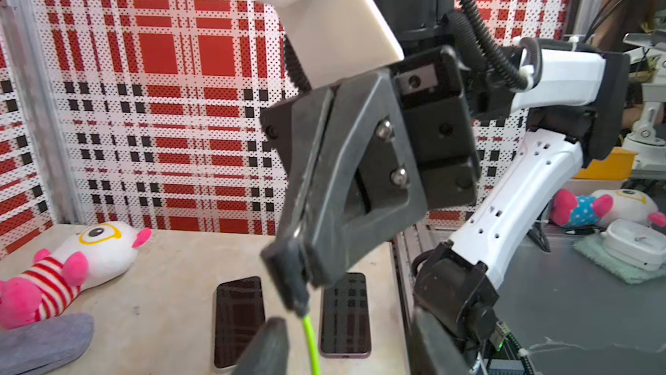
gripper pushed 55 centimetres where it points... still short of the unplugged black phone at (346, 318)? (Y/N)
N
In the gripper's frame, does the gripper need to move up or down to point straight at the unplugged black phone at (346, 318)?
down
